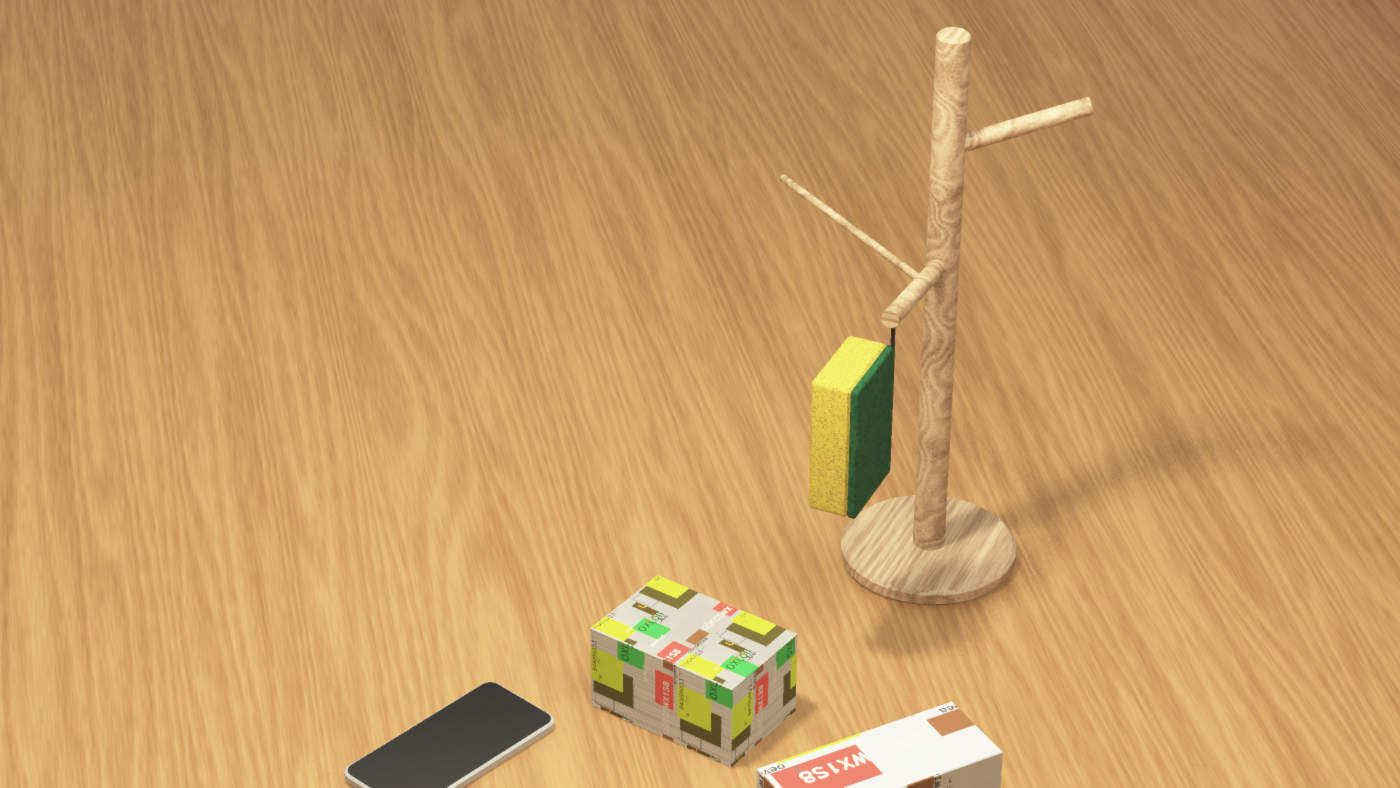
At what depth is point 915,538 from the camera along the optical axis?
8.388 ft

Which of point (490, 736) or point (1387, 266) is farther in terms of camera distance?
point (1387, 266)

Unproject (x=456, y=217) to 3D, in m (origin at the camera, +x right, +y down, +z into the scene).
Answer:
(-0.221, -0.160, 3.024)

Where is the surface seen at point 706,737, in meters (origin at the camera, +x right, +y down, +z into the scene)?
(0.005, 0.242, 2.351)

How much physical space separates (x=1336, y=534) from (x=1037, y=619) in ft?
0.880

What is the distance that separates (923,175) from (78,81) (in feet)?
2.736

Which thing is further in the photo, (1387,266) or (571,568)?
(1387,266)

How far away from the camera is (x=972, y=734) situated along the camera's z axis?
2235mm

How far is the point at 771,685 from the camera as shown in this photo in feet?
7.747

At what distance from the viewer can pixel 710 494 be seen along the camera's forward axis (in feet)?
8.674

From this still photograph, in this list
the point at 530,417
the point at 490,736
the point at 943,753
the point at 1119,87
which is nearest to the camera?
the point at 943,753

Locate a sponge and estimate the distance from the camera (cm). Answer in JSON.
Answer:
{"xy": [851, 427], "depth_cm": 232.7}

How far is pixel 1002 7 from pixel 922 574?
3.385 ft

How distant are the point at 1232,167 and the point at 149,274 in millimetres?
1002

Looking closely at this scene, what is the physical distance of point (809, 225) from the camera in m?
3.014

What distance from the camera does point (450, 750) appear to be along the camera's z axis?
235.3 cm

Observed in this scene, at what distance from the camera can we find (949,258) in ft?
7.935

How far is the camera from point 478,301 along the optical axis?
2897 millimetres
